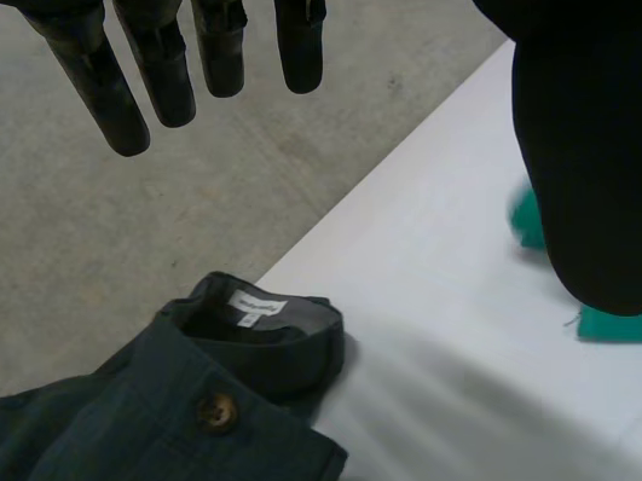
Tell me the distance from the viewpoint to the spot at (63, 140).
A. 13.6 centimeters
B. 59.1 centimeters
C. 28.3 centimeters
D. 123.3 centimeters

B.

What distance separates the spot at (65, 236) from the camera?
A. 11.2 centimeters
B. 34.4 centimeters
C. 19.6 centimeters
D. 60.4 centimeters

D.

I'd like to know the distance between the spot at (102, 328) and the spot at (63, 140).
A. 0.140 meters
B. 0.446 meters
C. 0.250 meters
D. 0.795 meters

C.

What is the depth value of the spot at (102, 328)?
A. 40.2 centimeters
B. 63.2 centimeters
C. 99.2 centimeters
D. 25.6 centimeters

B.

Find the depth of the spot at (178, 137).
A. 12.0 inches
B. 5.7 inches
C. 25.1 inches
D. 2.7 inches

C.

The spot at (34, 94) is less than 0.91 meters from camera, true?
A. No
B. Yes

B.

